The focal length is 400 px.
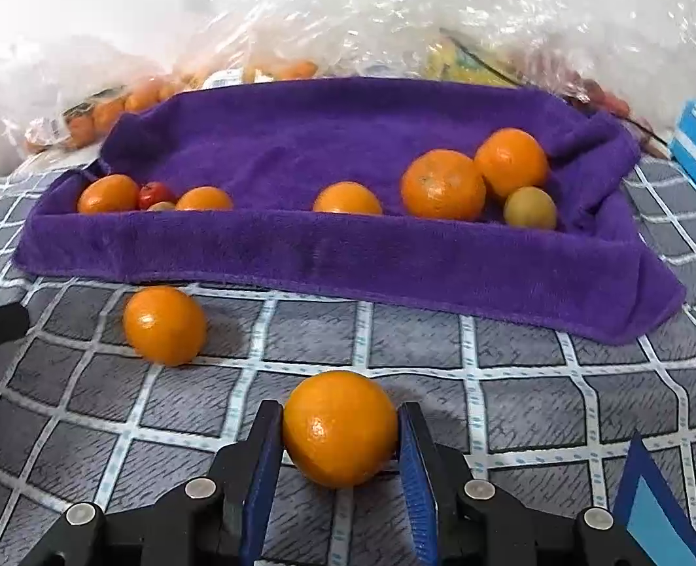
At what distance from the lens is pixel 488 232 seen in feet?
0.483

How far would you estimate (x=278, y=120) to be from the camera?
31.6 centimetres

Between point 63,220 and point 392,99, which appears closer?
point 63,220

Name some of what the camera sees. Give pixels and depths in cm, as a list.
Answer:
- orange (339, 427): 10.2 cm
- checked blanket (529, 408): 12.7 cm
- purple towel (267, 251): 16.9 cm

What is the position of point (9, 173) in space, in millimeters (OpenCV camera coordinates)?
(-517, -181, 441)

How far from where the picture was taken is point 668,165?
23.9 cm

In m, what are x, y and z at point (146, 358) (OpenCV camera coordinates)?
(-0.081, 0.029, 0.146)

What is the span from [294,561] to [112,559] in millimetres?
58

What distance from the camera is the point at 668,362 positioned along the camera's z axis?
13.0 centimetres

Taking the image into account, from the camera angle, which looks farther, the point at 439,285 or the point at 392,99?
the point at 392,99

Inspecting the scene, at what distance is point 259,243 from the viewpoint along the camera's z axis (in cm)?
16.7

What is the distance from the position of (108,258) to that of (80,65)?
0.285 m

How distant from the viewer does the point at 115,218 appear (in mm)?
177

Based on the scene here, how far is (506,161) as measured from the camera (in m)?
0.194

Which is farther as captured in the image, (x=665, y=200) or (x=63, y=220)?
(x=665, y=200)

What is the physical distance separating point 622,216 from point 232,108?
305 millimetres

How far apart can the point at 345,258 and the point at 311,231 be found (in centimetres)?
1.8

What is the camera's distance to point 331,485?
0.344 ft
